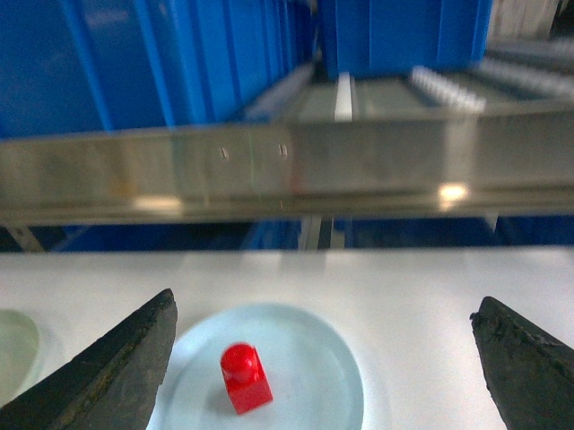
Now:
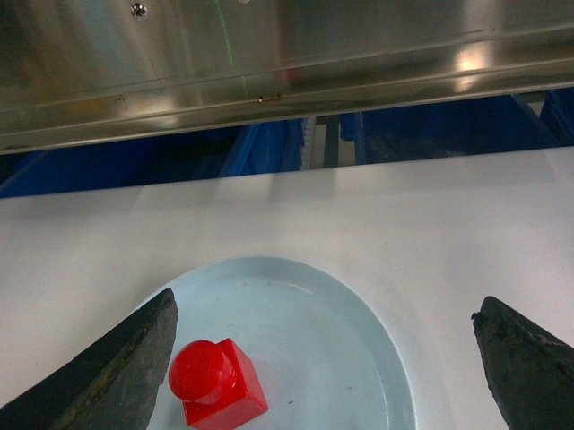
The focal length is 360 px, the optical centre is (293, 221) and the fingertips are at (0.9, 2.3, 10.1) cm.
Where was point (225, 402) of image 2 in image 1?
[251, 381]
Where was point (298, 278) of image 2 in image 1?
[297, 319]
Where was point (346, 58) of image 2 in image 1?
[344, 186]
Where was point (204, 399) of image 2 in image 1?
[239, 377]
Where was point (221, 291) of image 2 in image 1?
[244, 325]
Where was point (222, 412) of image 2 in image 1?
[249, 389]
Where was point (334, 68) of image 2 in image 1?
[332, 191]
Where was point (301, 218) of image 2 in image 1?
[301, 282]
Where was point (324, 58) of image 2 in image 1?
[325, 185]
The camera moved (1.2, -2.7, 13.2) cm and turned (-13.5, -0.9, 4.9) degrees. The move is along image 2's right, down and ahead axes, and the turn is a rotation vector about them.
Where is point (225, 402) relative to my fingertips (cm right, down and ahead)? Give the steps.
Match in image 1: (251, 381)
Lens distortion: small
Corrected for the turn = (251, 381) rotated by (13.5, 0.9, -4.9) degrees = (269, 290)
Parallax in y = 290 − 402 = -112 px
Pixels from centre = 290 − 221 = 69 px
Depth = (focal length × move down − pixels from centre × move ahead) ÷ parallax = (360 × (-2.7) − 69 × 13.2) ÷ (-112) = (-972 − 910.8) ÷ (-112) = -1882.8 ÷ (-112) = 16.8 cm
Right of the camera ≈ -3.2 cm
Down from the camera ≈ 8.6 cm
Offset = (right, down, depth) − fingertips = (-3.2, 8.6, 16.8) − (0.9, 2.3, 10.1) = (-4.1, 6.3, 6.7) cm
Between the fingers? no
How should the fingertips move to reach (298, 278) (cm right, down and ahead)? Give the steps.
Match in image 1: (297, 319)
Lens distortion: small
Corrected for the turn = (297, 319) rotated by (13.5, 0.9, -4.9) degrees = (307, 231)
Parallax in y = 231 − 278 = -47 px
Pixels from centre = 231 − 221 = 10 px
Depth = (focal length × move down − pixels from centre × move ahead) ÷ parallax = (360 × (-2.7) − 10 × 13.2) ÷ (-47) = (-972 − 132) ÷ (-47) = -1104 ÷ (-47) = 23.5 cm
Right of the camera = (x − centre x) × depth ÷ focal length = (298 − 293) × 23.5 ÷ 360 = 0.3 cm
Down from the camera = (y − centre y) × depth ÷ focal length = (278 − 221) × 23.5 ÷ 360 = 3.7 cm
Offset = (right, down, depth) − fingertips = (0.3, 3.7, 23.5) − (0.9, 2.3, 10.1) = (-0.6, 1.4, 13.4) cm
Between the fingers? no
